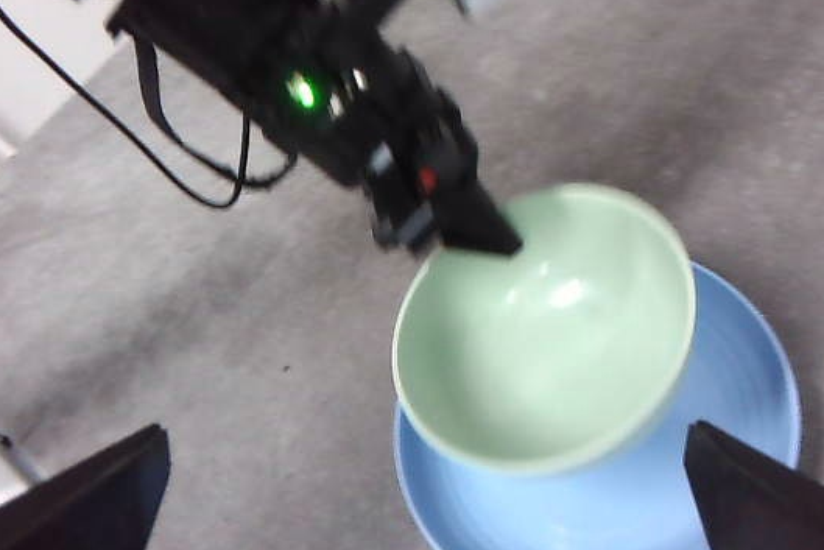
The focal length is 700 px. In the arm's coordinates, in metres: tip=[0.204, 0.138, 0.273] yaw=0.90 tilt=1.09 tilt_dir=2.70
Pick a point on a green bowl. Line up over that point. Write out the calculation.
Green bowl: pixel (536, 357)
Spot straight below the gripper: below the picture
Gap right in the picture ≈ -0.018 m
Gap up in the picture ≈ 0.129 m
Picture right, in the arm's axes = (cos(yaw), sin(yaw)) = (cos(0.90), sin(0.90)) = (0.622, 0.783)
Picture up, in the arm's axes = (-sin(yaw), cos(yaw)) = (-0.783, 0.622)
Move = gap right × picture right + gap up × picture up = -0.018 × (0.622, 0.783) + 0.129 × (-0.783, 0.622) = (-0.112, 0.066) m
Goal = tip + move = (0.204, 0.138) + (-0.112, 0.066) = (0.092, 0.204) m
Distance to move = √((-0.112)² + 0.066²) = 0.130 m
Lined up already (within 0.02 m)? 0.130 ≥ 0.02, so no
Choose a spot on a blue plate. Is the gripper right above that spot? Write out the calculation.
Blue plate: pixel (598, 542)
Spot straight below the gripper: below the picture
Gap right in the picture ≈ -0.010 m
Gap up in the picture ≈ 0.057 m
Picture right, in the arm's axes = (cos(yaw), sin(yaw)) = (cos(0.90), sin(0.90)) = (0.622, 0.783)
Picture up, in the arm's axes = (-sin(yaw), cos(yaw)) = (-0.783, 0.622)
Move = gap right × picture right + gap up × picture up = -0.010 × (0.622, 0.783) + 0.057 × (-0.783, 0.622) = (-0.051, 0.028) m
Goal = tip + move = (0.204, 0.138) + (-0.051, 0.028) = (0.153, 0.166) m
Distance to move = √((-0.051)² + 0.028²) = 0.058 m
Lined up (within 0.02 m)? 0.058 ≥ 0.02, so no
